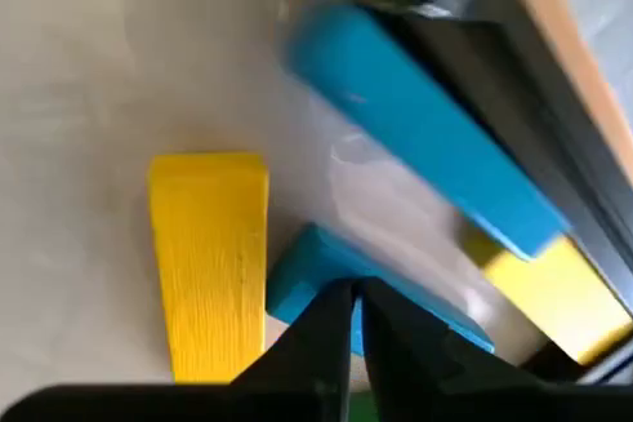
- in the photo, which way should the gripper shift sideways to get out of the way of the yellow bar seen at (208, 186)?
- Right
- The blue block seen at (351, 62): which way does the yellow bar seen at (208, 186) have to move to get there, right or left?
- Right
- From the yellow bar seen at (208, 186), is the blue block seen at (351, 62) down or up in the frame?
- Up
